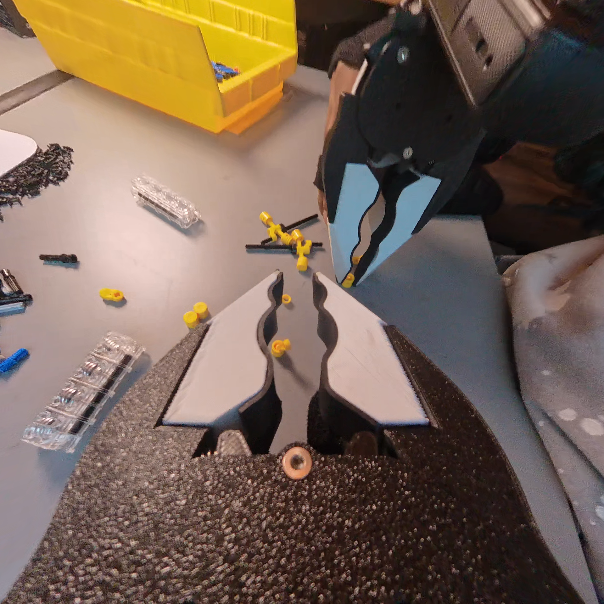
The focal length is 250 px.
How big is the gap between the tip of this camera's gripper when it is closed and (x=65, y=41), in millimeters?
455

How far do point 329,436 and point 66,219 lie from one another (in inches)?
11.33

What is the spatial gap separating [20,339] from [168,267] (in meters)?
0.103

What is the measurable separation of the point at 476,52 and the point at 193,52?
30.3cm

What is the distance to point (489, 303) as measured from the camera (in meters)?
0.251

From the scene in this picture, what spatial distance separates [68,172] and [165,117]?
150mm

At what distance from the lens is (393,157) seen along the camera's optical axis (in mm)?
163

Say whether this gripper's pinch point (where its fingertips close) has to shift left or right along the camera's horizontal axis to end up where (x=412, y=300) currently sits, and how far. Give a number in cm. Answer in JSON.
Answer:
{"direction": "right", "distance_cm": 10.4}

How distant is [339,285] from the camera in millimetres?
235

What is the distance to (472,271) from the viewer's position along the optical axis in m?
0.271

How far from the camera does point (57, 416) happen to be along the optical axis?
0.447ft

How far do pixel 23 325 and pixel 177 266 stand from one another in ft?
0.348

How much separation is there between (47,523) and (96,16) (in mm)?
450

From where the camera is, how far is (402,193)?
0.172 meters

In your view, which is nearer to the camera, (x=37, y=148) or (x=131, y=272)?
(x=131, y=272)

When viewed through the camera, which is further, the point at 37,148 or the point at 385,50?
the point at 37,148

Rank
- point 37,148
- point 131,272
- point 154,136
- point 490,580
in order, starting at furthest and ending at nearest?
point 154,136
point 37,148
point 131,272
point 490,580

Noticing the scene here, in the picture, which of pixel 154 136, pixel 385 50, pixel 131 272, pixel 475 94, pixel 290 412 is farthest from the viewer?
pixel 154 136

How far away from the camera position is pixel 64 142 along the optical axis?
282mm

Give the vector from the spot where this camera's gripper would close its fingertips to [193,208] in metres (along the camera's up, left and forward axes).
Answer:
(0.073, 0.102, 0.085)

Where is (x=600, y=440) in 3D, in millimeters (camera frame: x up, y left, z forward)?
(-77, -167, 142)

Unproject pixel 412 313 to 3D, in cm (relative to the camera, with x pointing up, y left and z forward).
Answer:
(-1.0, -10.1, 23.1)

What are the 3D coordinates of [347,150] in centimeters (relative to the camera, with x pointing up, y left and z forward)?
(9.1, -2.7, 15.1)

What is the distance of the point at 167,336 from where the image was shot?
0.186 meters

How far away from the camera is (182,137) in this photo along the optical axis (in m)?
0.322

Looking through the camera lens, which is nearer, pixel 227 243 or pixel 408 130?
pixel 408 130

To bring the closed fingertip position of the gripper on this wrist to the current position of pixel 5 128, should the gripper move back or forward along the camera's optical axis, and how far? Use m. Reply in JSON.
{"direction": "forward", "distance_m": 0.126}
